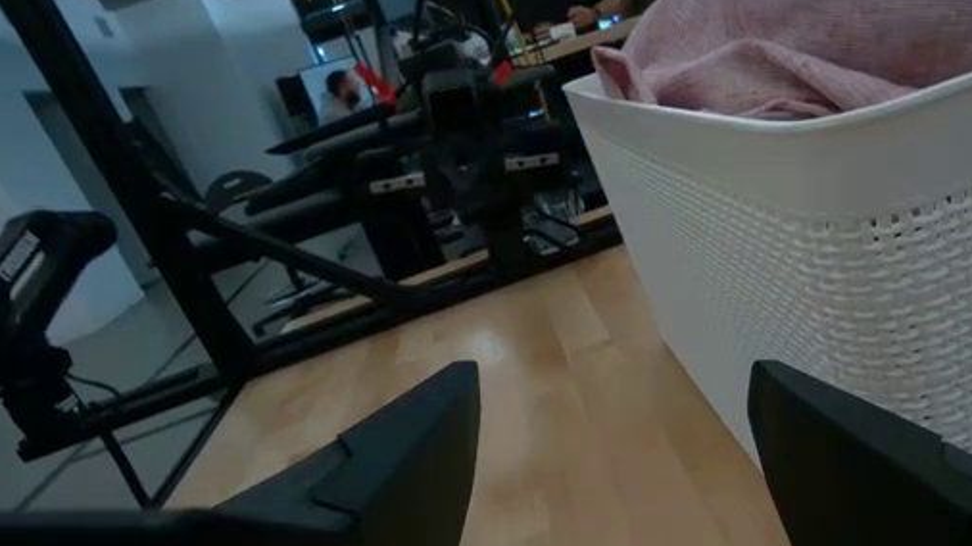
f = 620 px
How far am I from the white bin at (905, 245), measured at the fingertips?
108 millimetres
